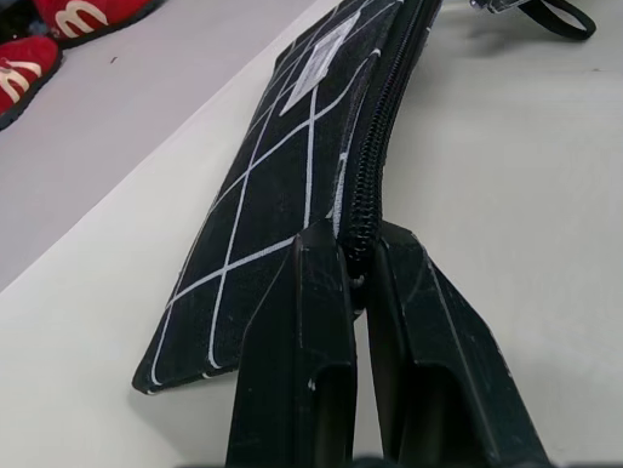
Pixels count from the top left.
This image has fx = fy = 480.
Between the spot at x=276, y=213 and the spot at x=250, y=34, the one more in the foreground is the spot at x=276, y=213.
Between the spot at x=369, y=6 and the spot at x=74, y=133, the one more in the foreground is the spot at x=369, y=6.
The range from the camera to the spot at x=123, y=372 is 18.4 centimeters.
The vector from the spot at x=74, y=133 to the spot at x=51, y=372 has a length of 25.0 centimeters.
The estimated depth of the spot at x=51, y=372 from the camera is 20.1 centimeters.
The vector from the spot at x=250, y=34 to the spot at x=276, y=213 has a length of 29.6 centimeters.
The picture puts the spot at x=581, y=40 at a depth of 20.8 centimeters.
